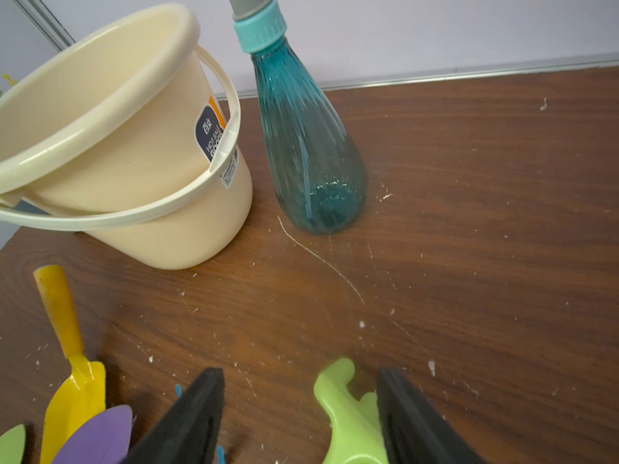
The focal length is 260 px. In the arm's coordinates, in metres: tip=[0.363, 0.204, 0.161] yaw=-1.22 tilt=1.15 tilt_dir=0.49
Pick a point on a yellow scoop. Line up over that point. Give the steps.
Yellow scoop: at (78, 401)
Going straight down, the gripper lands at: (334, 414)
Offset right in the picture ~ -0.266 m
Offset up in the picture ~ 0.016 m
Picture right, in the arm's axes = (cos(yaw), sin(yaw)) = (cos(-1.22), sin(-1.22)) = (0.344, -0.939)
Picture up, in the arm's axes = (-sin(yaw), cos(yaw)) = (0.939, 0.344)
Move = offset right * picture right + offset up * picture up = -0.266 * (0.344, -0.939) + 0.016 * (0.939, 0.344) = (-0.076, 0.255) m
Target = tip + move = (0.363, 0.204) + (-0.076, 0.255) = (0.287, 0.459) m
Distance to move = sqrt((-0.076)**2 + 0.255**2) = 0.266 m
Lined up to begin with (within 0.02 m)? 0.266 >= 0.02, so no
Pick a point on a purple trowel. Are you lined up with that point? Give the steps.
Purple trowel: at (99, 442)
Going straight down, the gripper lands at: (334, 414)
Offset right in the picture ~ -0.212 m
Offset up in the picture ~ -0.014 m
Picture right, in the arm's axes = (cos(yaw), sin(yaw)) = (cos(-1.22), sin(-1.22)) = (0.344, -0.939)
Picture up, in the arm's axes = (-sin(yaw), cos(yaw)) = (0.939, 0.344)
Move = offset right * picture right + offset up * picture up = -0.212 * (0.344, -0.939) + (-0.014) * (0.939, 0.344) = (-0.086, 0.194) m
Target = tip + move = (0.363, 0.204) + (-0.086, 0.194) = (0.277, 0.398) m
Distance to move = sqrt((-0.086)**2 + 0.194**2) = 0.212 m
Lined up (within 0.02 m)? 0.212 >= 0.02, so no
